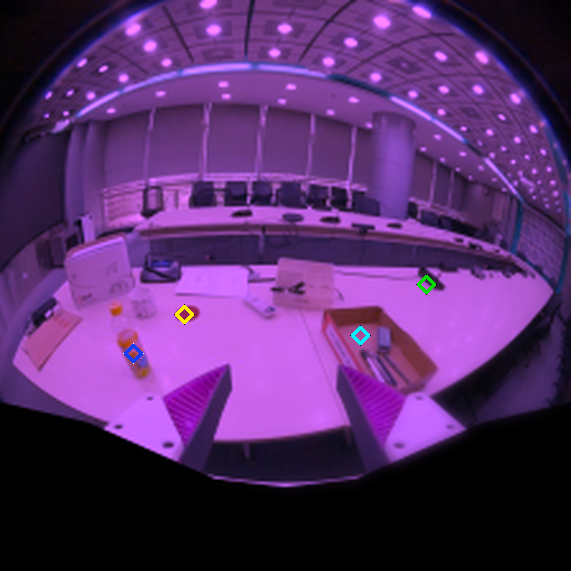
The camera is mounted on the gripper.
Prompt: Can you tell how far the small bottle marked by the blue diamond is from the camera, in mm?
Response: ~414 mm

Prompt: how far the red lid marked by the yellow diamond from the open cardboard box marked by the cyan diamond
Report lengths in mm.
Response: ~600 mm

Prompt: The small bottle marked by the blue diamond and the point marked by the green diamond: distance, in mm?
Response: ~1360 mm

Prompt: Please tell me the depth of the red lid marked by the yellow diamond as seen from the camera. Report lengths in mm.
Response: ~713 mm

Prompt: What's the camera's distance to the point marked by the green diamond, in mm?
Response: ~1093 mm

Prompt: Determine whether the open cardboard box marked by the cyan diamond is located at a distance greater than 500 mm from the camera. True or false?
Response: true

